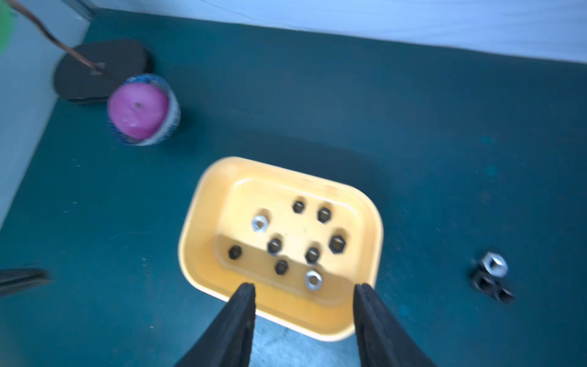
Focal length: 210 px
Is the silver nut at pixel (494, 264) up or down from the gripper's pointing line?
Down

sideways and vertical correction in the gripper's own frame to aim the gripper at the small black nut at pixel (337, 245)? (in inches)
Right by 2.3 inches; down by 5.0 inches

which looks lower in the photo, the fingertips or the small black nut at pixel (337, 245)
The fingertips

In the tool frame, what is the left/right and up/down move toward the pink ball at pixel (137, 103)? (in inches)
Left by 9.6 inches; up by 1.8 inches

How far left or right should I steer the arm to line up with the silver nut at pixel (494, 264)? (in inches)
Right by 10.1 inches

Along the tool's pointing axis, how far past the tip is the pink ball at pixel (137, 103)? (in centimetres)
About 26.3 centimetres

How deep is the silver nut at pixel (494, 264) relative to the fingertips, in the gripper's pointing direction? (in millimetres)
About 133 millimetres

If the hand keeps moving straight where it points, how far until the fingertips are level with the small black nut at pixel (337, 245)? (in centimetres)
About 16.8 centimetres

